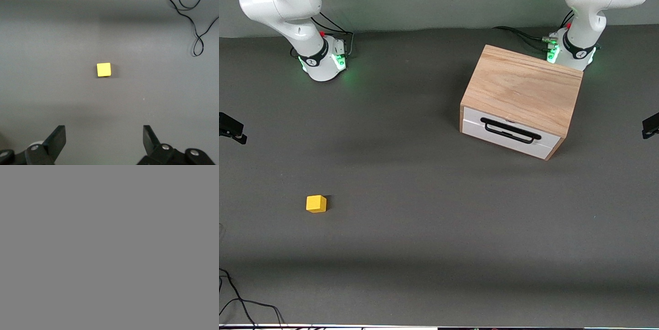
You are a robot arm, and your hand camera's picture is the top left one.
Tell me: the surface at column 166, row 155 or the block at column 103, row 70, which is nearer the camera? Use a full sentence.
Checking the surface at column 166, row 155 against the block at column 103, row 70, the one with less depth is the surface at column 166, row 155.

How far is it from the block at column 103, row 70 over to the surface at column 131, row 50? Use a full sentence.
The real-world distance between the block at column 103, row 70 and the surface at column 131, row 50 is approximately 0.143 meters.

Please report the distance between the lens and the surface at column 54, row 68. Use a full sentence.
The surface at column 54, row 68 sits 0.570 meters from the camera.

How far into the scene is the surface at column 175, row 75, counting from the camera? Use a full sentence.
From where the picture was taken, the surface at column 175, row 75 is about 0.554 meters away.

Work out how far the surface at column 187, row 33 is from the camera's viewpoint. Use a full sentence.
The depth of the surface at column 187, row 33 is 0.531 meters.

